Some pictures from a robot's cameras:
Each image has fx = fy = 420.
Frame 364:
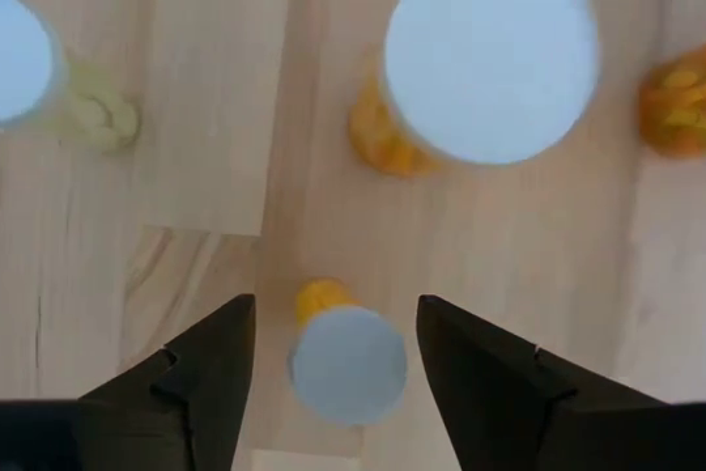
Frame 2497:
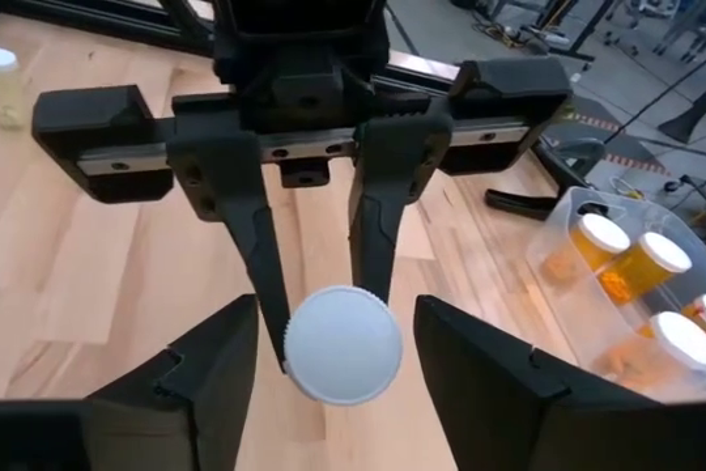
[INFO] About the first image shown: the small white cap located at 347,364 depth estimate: 94 millimeters.
